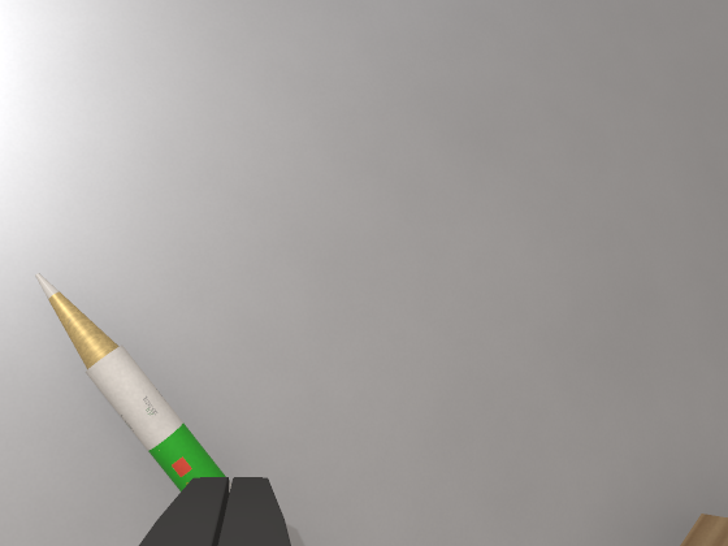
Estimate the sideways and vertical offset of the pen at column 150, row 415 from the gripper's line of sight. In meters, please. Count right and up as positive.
-0.018, +0.016
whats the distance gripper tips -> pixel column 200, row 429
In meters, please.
0.020
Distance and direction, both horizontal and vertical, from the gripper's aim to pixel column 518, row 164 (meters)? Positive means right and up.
+0.083, +0.068
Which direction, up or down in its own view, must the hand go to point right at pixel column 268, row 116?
up
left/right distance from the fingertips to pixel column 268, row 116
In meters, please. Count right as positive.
+0.007
